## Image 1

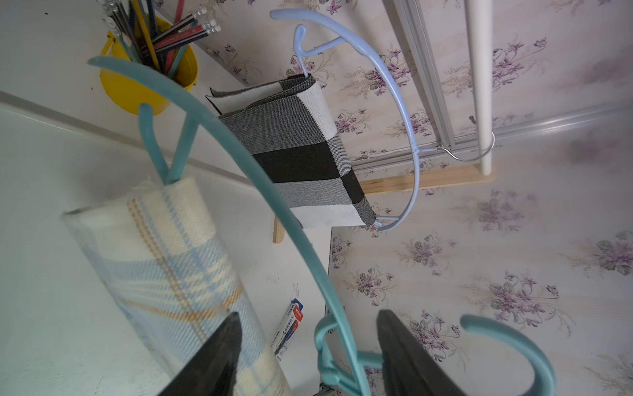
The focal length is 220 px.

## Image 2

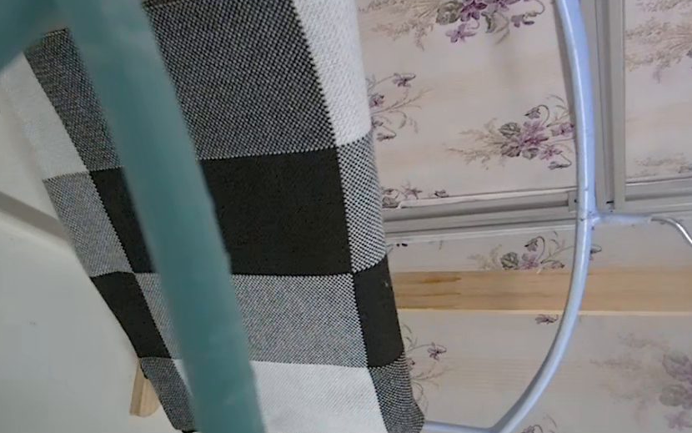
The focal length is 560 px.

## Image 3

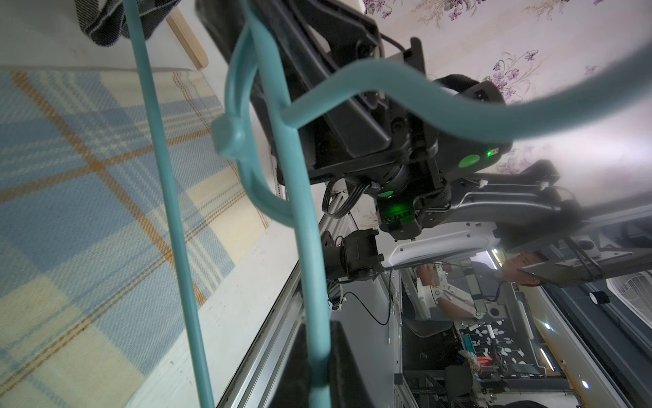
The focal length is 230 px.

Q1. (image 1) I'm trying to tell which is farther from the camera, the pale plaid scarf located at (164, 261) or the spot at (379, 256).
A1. The spot at (379, 256).

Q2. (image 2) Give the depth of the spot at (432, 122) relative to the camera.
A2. 71.2 cm.

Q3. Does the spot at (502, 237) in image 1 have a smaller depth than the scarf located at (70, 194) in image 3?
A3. Nope.

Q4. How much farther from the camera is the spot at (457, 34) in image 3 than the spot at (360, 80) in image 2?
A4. 27.9 cm.

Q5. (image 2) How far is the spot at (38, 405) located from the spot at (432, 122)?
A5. 51.9 cm.

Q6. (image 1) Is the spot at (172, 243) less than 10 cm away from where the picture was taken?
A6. Nope.

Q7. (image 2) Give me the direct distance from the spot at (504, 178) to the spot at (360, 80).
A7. 53.3 cm.

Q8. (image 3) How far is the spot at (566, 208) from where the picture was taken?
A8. 29.8 cm.

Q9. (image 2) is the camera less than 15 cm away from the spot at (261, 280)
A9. Nope.

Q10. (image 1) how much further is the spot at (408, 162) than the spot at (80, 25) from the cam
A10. 47.8 cm.

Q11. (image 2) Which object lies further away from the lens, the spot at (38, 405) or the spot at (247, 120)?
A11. The spot at (38, 405).

